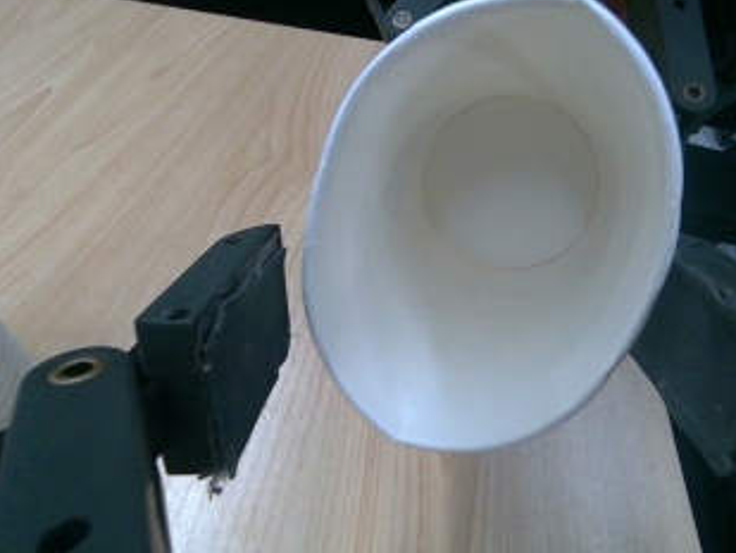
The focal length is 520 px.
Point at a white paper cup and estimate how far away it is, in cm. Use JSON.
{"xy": [494, 222], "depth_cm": 11.8}
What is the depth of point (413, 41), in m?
0.086
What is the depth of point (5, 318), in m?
0.224
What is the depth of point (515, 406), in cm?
10.4
